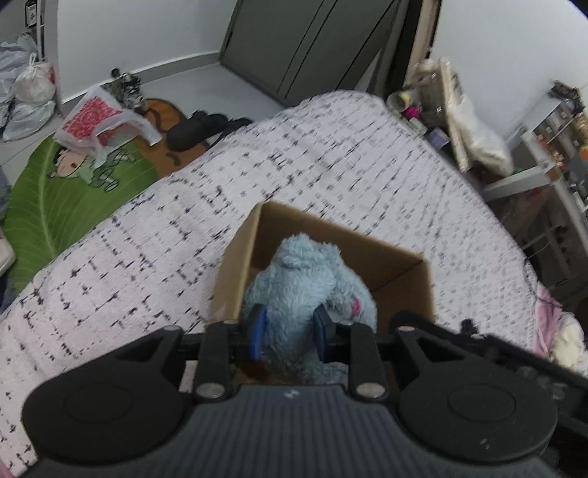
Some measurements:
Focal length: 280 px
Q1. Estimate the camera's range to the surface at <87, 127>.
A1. 0.658m, roughly.

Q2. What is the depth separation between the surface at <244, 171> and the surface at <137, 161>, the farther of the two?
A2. by 0.470m

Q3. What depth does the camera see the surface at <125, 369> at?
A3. Depth: 0.061m.

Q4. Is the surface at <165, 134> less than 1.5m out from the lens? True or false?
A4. True.

